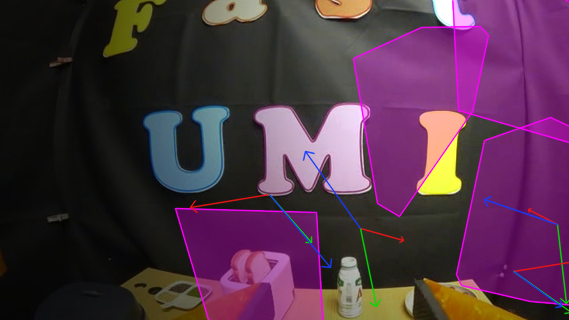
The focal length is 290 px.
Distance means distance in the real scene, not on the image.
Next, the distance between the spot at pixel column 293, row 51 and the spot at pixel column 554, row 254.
It's about 48.7 inches.
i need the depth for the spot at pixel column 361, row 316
Roughly 24.8 inches.
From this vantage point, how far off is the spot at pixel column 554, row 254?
Looks like 23.9 inches.
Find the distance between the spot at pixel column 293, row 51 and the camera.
35.2 inches or so.
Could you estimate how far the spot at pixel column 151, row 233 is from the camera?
The spot at pixel column 151, row 233 sits about 38.3 inches away.
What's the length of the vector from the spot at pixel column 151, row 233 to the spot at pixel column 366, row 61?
Around 40.8 inches, point to point.
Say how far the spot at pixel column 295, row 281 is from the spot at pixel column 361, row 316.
Just about 13.2 inches.
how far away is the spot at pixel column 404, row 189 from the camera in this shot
I'd estimate 33.9 inches.
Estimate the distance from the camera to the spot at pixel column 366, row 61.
About 34.1 inches.
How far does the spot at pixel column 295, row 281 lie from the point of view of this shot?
It's about 36.5 inches away.
